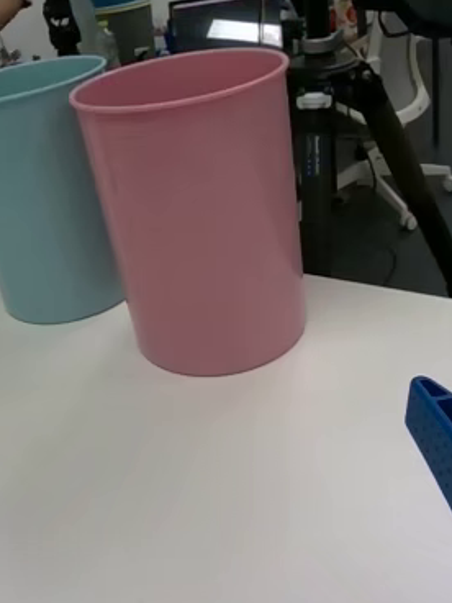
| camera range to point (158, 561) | 0.378 metres |
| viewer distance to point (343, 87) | 0.745 metres |
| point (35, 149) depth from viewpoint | 0.515 metres |
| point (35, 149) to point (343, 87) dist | 0.395 metres |
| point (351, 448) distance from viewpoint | 0.431 metres |
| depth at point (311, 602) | 0.348 metres |
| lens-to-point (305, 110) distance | 0.740 metres |
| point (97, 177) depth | 0.467 metres |
